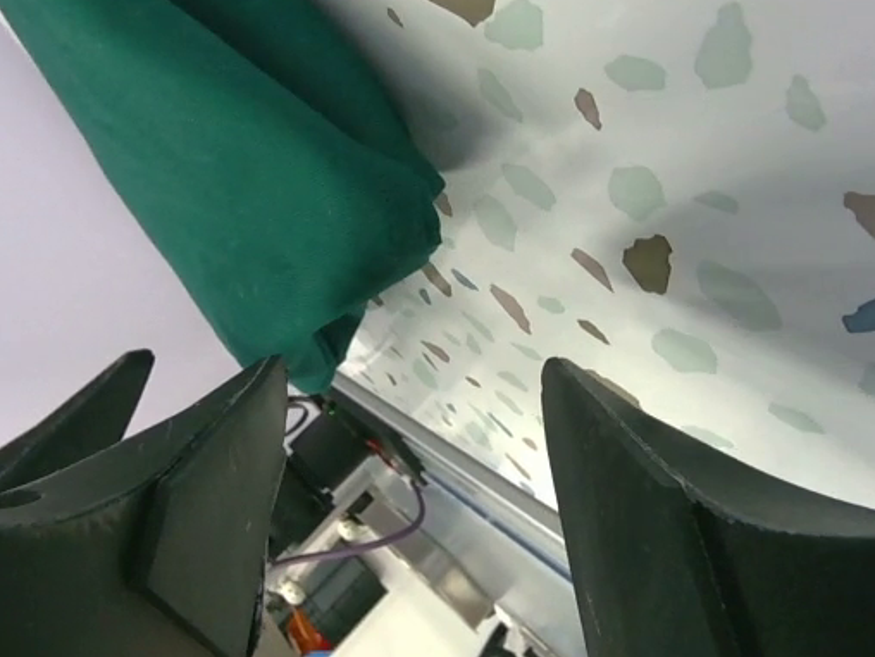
Prompt: Test item: indicate whether the green cloth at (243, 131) is located left or right of the gripper.
Response: The green cloth lies to the gripper's left.

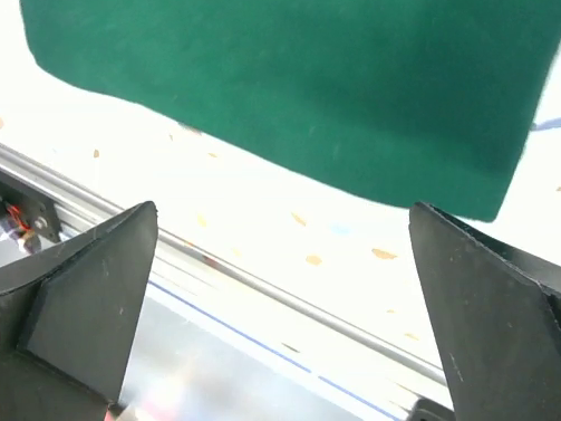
Prompt: Test item: indicate whether the green cloth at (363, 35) is located left or right of the gripper.
Response: The green cloth lies to the gripper's right.

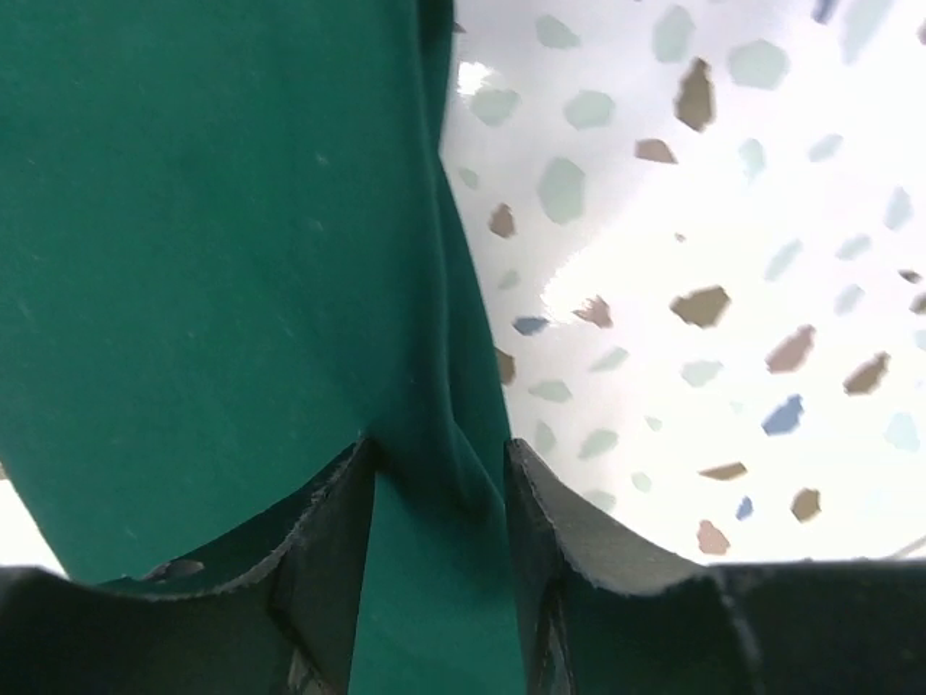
Prompt: Test item: indicate whether the green cloth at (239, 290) is located left or right of the gripper.
Response: The green cloth lies to the gripper's left.

